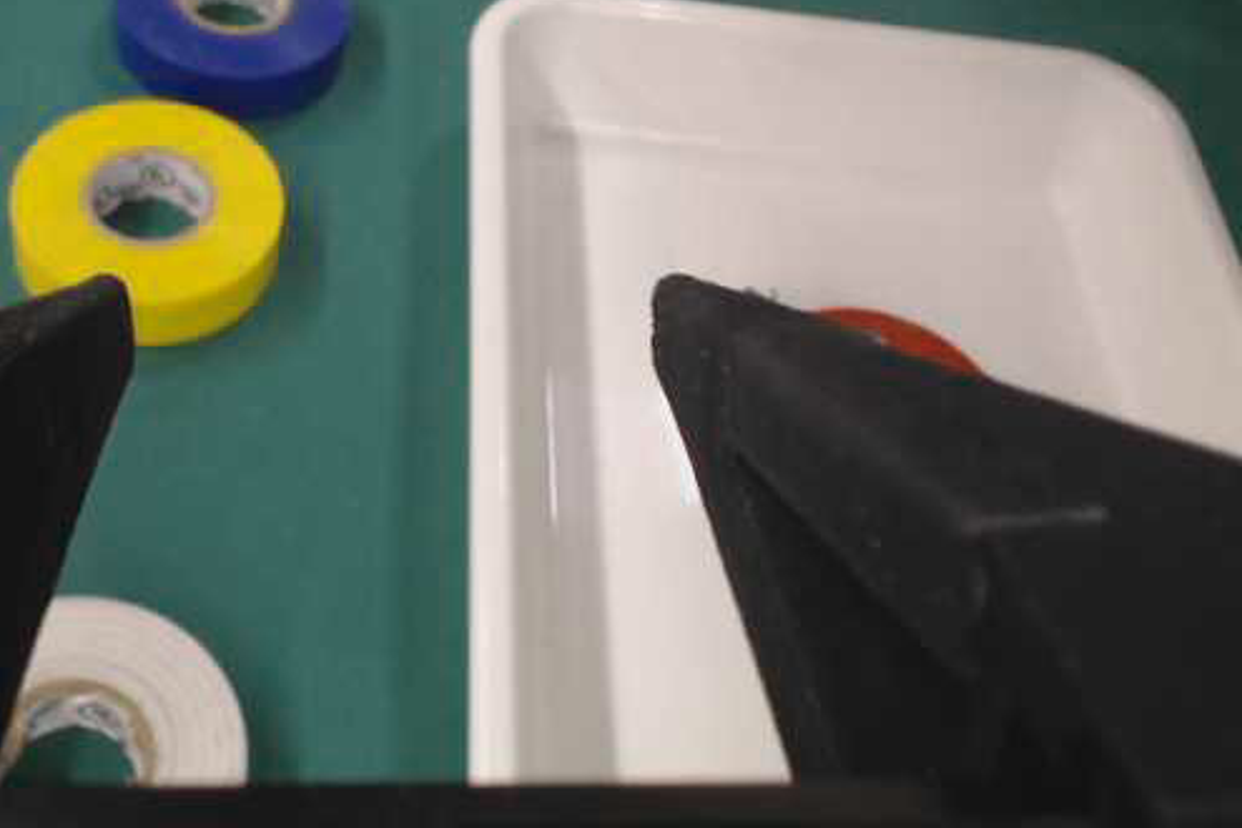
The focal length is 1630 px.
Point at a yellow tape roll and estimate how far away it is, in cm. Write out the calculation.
Position in the image: (106, 156)
Edges: (23, 155), (273, 274)
Size in the image = sqrt((273 - 23)^2 + (274 - 155)^2) = 277 px
Actual size ≈ 7.4 cm
Distance from the camera = focal length * actual size / size in the image = 1630 * 7.4 / 277 = 43.5 cm
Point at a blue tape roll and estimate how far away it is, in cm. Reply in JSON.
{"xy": [229, 1], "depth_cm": 51.4}
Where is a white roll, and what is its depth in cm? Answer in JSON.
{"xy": [114, 671], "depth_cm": 35.4}
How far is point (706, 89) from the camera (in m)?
0.497
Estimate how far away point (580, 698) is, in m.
0.383
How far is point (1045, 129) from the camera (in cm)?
50.8
